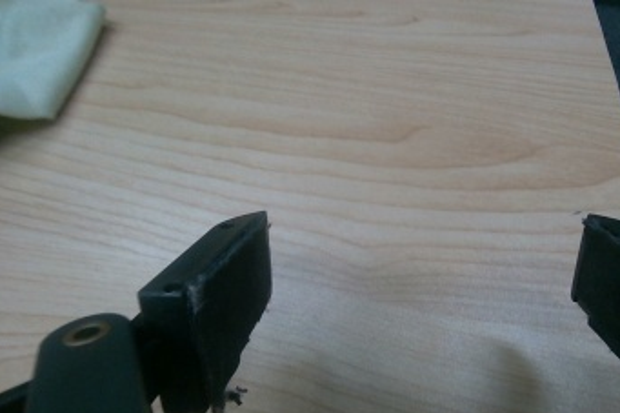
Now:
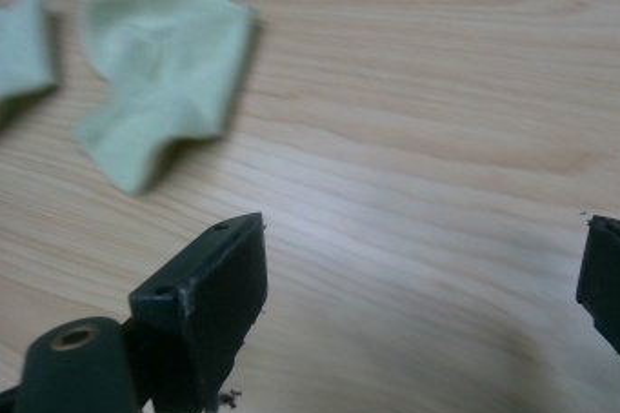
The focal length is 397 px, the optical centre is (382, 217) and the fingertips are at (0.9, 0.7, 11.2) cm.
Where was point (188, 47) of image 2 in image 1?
[19, 37]
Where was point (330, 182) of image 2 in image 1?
[171, 159]
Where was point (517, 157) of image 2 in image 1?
[352, 131]
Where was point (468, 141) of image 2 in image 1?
[309, 120]
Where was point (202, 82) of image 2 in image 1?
[33, 69]
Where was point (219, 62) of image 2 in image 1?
[55, 52]
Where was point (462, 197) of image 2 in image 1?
[301, 165]
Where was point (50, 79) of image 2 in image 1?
out of view
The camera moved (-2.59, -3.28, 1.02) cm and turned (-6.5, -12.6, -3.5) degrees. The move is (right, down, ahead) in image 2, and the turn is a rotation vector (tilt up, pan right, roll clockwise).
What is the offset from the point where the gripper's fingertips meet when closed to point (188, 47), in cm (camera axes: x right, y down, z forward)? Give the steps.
In image 1: (19, 37)
Lens distortion: small
With the camera's turn undone = (19, 37) rotated by (6.5, 12.6, 3.5) degrees = (151, -5)
Disparity in y = -5 − 47 = -52 px
Pixels from centre = -5 − 217 = -222 px
Depth = (focal length × move down − pixels from centre × move ahead) / disparity = (397 × (-3.28) − (-222) × 1.02) / (-52) = (-1302.16 − (-226.44)) / (-52) = -1075.72 / (-52) = 20.7 cm
Right of the camera ≈ -10.2 cm
Down from the camera ≈ -8.9 cm
Offset = (right, down, depth) − fingertips = (-10.2, -8.9, 20.7) − (0.9, 0.7, 11.2) = (-11.1, -9.6, 9.5) cm
Between the fingers? no
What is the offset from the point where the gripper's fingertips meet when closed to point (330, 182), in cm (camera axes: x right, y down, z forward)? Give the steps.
In image 1: (171, 159)
Lens distortion: small
With the camera's turn undone = (171, 159) rotated by (6.5, 12.6, 3.5) degrees = (274, 109)
Disparity in y = 109 − 182 = -73 px
Pixels from centre = 109 − 217 = -108 px
Depth = (focal length × move down − pixels from centre × move ahead) / disparity = (397 × (-3.28) − (-108) × 1.02) / (-73) = (-1302.16 − (-110.16)) / (-73) = -1192 / (-73) = 16.3 cm
Right of the camera = (x − centre x) × depth / focal length = (330 − 382) × 16.3 / 397 = -2.1 cm
Down from the camera = (y − centre y) × depth / focal length = (182 − 217) × 16.3 / 397 = -1.4 cm
Offset = (right, down, depth) − fingertips = (-2.1, -1.4, 16.3) − (0.9, 0.7, 11.2) = (-3.0, -2.1, 5.1) cm
Between the fingers? no
